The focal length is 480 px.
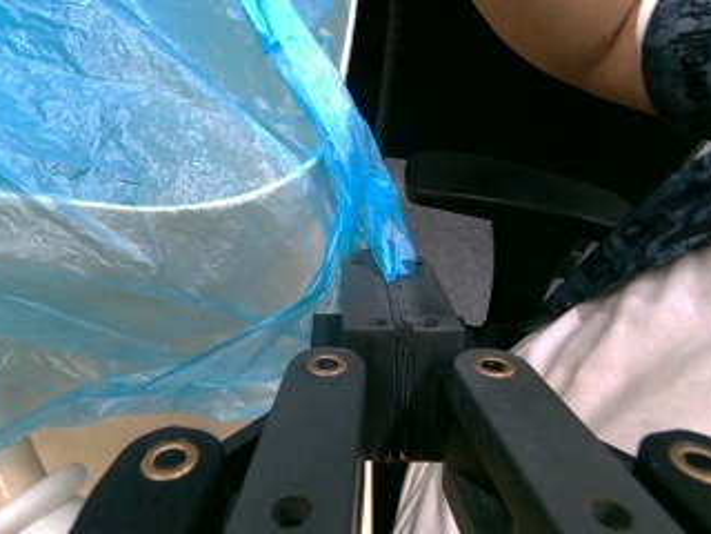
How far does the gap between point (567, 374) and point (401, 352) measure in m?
0.301

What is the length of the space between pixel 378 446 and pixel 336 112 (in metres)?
0.085

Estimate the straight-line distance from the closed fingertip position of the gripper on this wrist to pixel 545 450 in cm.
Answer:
6.0

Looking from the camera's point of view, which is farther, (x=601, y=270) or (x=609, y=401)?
(x=601, y=270)

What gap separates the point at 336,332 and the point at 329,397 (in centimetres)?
2.8

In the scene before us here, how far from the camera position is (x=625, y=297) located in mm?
356

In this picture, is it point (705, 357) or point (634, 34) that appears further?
point (634, 34)

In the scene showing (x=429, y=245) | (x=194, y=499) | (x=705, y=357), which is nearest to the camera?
(x=194, y=499)

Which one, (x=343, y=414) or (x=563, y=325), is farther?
(x=563, y=325)

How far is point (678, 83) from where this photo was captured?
1.106 feet

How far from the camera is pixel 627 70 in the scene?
35.8 centimetres

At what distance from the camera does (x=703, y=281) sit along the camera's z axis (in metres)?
0.313

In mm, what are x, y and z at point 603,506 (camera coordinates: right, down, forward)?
(26, 25, 51)

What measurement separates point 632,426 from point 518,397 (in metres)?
0.277

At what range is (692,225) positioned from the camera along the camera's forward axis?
336mm

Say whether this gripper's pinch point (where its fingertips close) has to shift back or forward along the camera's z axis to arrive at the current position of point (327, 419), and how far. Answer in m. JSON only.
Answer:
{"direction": "back", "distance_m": 0.050}

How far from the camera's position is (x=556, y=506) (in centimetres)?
5.0

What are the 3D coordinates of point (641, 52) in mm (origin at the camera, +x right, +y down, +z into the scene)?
(202, -152, 344)

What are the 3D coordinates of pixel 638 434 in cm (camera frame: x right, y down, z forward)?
(16.7, 9.9, 28.7)

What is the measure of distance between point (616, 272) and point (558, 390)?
152 mm

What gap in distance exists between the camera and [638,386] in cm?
30.5

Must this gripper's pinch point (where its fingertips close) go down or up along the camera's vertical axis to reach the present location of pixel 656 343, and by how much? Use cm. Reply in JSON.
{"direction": "down", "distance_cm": 4.2}

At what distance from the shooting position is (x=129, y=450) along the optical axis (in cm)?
6.0

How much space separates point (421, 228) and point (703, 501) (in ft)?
4.805

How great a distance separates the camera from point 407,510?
0.375 meters

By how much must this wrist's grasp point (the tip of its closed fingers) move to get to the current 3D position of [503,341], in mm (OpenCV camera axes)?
(146, 69, 388)

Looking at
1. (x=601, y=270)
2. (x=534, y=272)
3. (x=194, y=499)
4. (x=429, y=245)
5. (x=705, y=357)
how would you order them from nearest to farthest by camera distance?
(x=194, y=499), (x=705, y=357), (x=601, y=270), (x=534, y=272), (x=429, y=245)
